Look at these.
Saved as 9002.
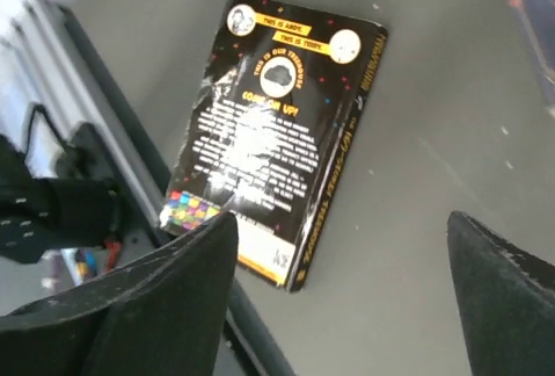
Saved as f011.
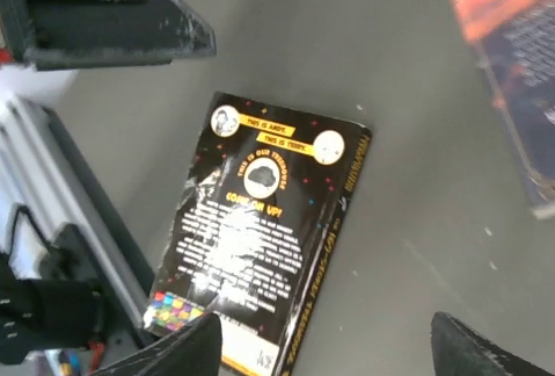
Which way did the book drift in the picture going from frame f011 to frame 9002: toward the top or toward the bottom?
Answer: Toward the top
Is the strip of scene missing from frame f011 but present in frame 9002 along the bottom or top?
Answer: Bottom
